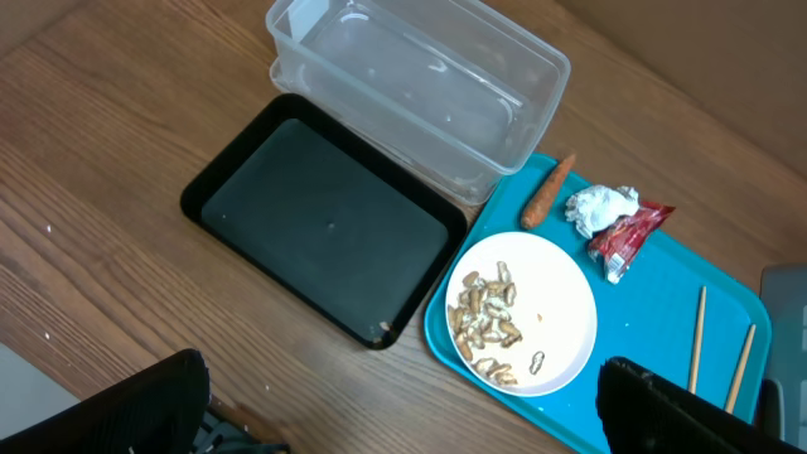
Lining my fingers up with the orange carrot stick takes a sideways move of 0.167 metres to the right.
